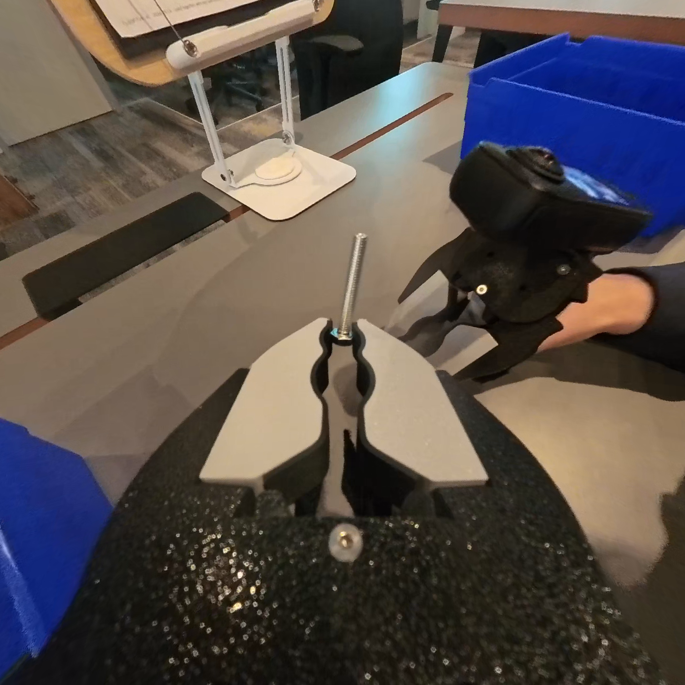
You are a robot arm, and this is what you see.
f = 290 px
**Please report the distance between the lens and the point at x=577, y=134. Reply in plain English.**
It's roughly 31.3 centimetres from the lens.

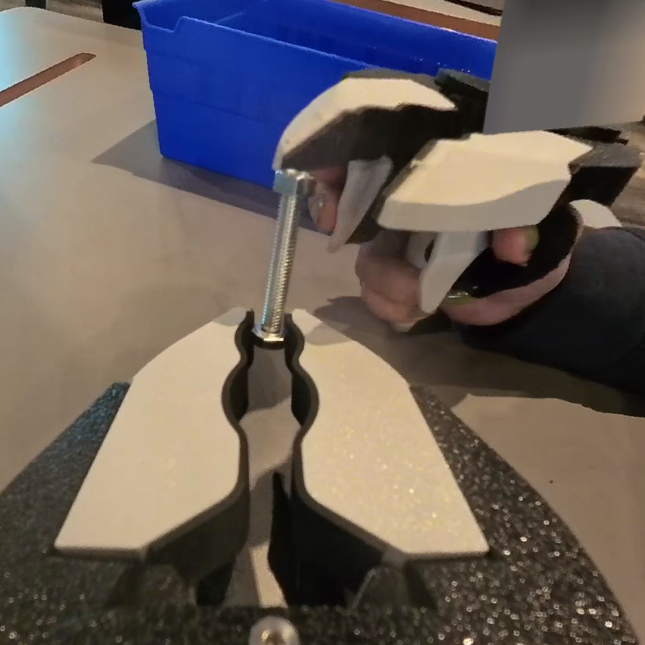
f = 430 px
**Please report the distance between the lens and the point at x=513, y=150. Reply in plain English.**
It's roughly 12.0 centimetres from the lens.

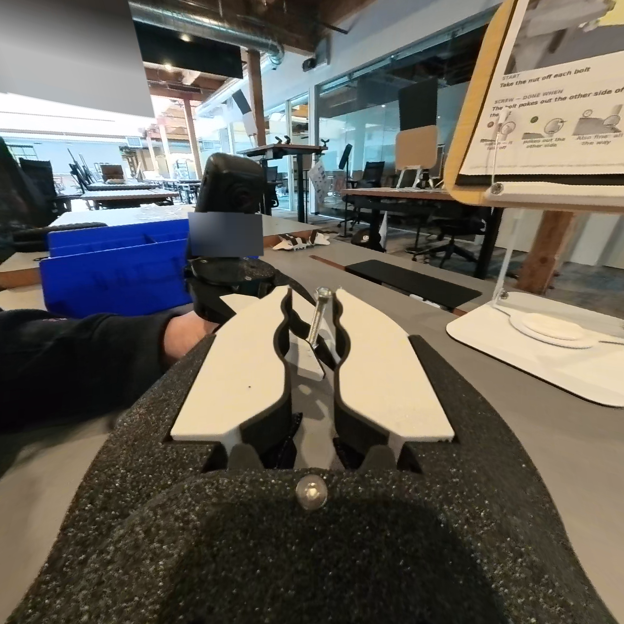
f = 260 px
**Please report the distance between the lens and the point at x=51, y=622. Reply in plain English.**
It's roughly 3.6 centimetres from the lens.

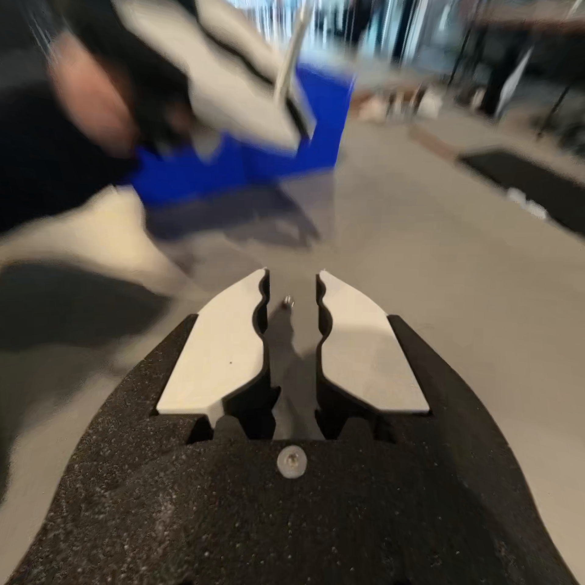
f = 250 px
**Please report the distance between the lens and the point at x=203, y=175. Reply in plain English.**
It's roughly 30.1 centimetres from the lens.

